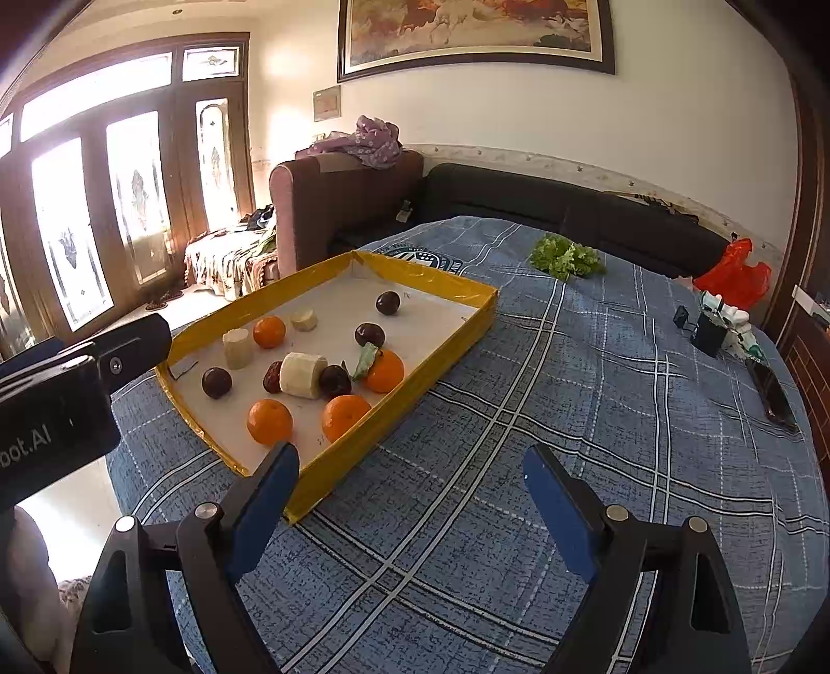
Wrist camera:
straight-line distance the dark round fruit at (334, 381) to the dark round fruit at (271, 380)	5.9 cm.
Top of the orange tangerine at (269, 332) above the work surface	2.6 cm.
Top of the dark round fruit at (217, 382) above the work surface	2.5 cm.
